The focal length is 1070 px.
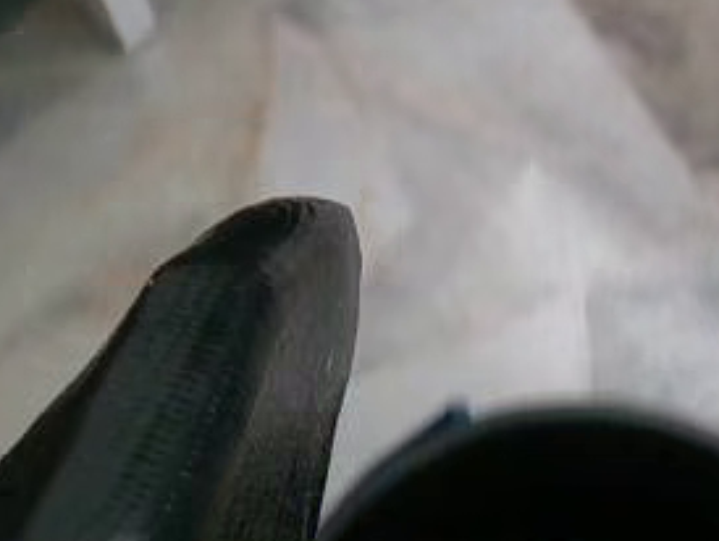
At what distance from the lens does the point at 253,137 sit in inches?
35.77

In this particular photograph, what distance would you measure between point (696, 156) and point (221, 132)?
0.400m

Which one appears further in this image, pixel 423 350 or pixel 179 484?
pixel 423 350

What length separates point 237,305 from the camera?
7.5 centimetres

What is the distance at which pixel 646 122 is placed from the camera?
35.02 inches

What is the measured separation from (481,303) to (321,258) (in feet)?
2.468

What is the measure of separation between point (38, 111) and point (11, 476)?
0.910 metres

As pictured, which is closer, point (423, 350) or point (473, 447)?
point (473, 447)

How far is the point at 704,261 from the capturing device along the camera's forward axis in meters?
0.832

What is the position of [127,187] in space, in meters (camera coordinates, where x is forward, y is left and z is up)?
(0.896, 0.184, 0.070)

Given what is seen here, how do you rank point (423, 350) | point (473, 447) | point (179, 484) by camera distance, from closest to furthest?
point (179, 484), point (473, 447), point (423, 350)

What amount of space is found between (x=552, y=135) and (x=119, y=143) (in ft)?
1.175

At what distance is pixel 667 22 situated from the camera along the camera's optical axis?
0.932 m

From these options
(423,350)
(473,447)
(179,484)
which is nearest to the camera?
(179,484)

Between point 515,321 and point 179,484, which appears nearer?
point 179,484

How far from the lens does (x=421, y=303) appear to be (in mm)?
839

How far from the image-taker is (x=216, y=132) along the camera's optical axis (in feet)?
2.995

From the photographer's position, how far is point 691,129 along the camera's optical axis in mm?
884

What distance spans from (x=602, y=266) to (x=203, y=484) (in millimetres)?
801

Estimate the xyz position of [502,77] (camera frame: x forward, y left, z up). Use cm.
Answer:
(91.9, -12.4, 17.0)

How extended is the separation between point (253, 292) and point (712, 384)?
2.526 feet

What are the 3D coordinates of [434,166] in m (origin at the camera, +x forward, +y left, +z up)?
(0.886, -0.062, 0.087)

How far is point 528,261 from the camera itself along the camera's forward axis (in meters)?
0.845
